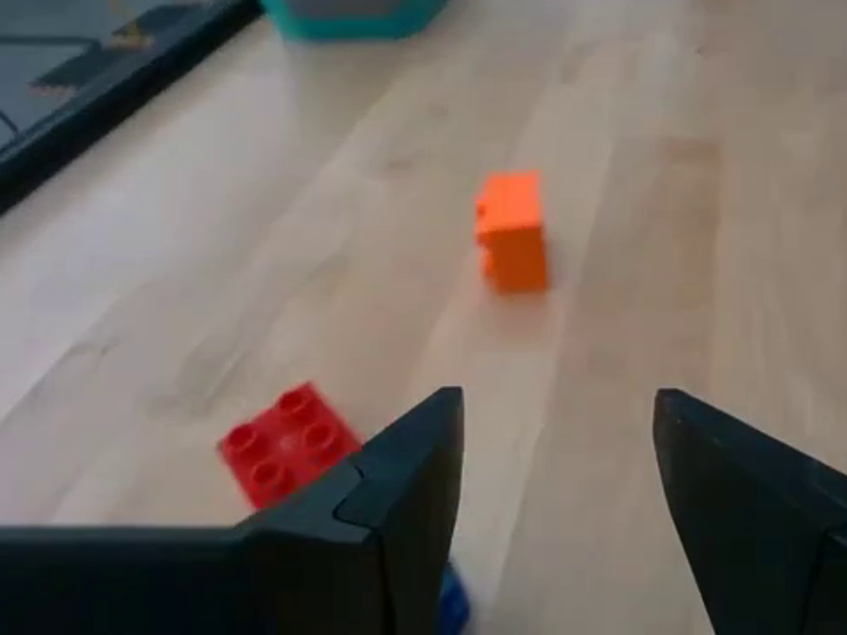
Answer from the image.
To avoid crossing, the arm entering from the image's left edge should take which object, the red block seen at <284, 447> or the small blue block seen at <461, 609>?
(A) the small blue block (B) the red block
(B) the red block
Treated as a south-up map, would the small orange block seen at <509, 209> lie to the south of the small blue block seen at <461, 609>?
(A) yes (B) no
(A) yes
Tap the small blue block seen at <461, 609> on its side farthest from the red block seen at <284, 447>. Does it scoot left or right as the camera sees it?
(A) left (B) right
(A) left
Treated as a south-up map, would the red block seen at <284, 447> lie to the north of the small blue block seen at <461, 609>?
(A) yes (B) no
(B) no
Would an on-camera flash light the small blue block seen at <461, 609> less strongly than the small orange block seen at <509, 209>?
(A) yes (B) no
(B) no
